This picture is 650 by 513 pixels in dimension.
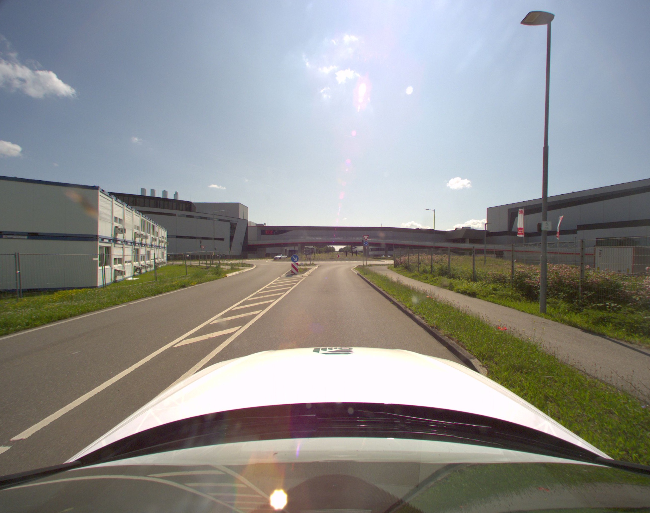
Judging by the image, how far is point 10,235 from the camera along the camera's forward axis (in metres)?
12.3

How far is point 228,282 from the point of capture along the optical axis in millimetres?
13814

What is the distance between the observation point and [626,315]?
5028 mm

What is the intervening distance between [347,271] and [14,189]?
19806mm

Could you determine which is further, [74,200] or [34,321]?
[74,200]

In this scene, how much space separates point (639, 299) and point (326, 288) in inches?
354

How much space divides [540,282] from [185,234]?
258ft

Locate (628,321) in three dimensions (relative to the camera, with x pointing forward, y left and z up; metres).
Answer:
(4.92, -6.04, -1.33)

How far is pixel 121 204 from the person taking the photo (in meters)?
17.3

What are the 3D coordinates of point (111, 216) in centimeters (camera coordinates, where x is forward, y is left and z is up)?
(1534, 1377, 243)

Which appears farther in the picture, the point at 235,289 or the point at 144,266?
the point at 144,266

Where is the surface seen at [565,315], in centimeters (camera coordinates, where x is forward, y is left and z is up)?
(605, -586, -149)

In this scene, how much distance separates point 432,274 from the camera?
1580 centimetres

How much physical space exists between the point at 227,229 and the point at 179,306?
78.1 m

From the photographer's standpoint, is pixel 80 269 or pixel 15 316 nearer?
pixel 15 316

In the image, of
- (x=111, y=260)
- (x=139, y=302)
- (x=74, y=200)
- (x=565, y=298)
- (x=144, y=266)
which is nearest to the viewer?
(x=565, y=298)

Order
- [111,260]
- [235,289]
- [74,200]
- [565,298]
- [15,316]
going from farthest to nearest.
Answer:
[111,260], [74,200], [235,289], [565,298], [15,316]

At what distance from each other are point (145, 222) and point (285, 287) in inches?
831

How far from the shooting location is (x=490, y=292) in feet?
29.8

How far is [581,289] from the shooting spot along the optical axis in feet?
21.8

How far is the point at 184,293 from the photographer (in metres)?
9.88

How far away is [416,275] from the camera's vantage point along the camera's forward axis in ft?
54.7

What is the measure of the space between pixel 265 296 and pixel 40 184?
540 inches
